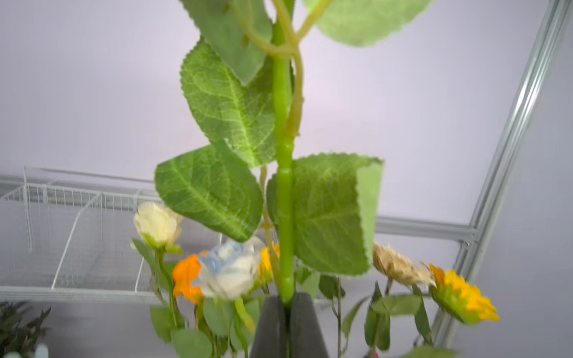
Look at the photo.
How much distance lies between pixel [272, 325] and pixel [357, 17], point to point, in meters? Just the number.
0.081
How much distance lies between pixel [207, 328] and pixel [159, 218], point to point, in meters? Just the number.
0.153
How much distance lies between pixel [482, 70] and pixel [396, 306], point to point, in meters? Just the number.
0.550
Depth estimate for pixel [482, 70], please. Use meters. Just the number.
0.594
